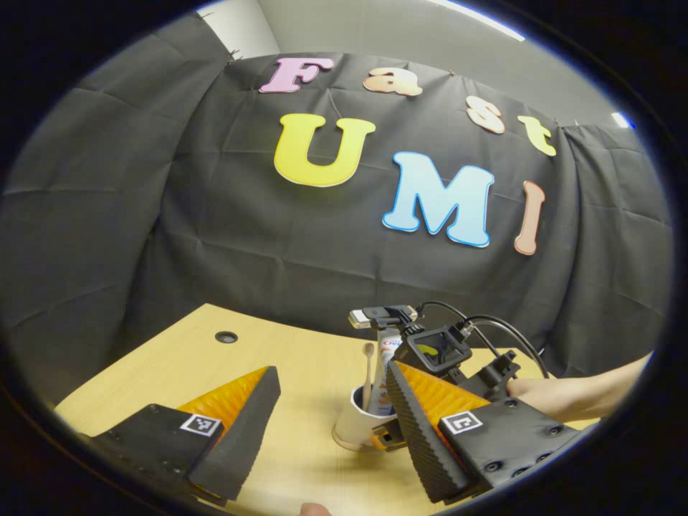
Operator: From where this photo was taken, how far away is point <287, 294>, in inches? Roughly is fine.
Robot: 32
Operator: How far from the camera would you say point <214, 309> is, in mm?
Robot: 666
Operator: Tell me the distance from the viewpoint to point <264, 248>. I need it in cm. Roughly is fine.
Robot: 80
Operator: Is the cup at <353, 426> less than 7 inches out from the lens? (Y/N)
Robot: N
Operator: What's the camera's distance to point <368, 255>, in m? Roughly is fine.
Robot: 0.81
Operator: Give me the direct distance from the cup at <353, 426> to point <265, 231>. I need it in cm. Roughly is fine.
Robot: 74
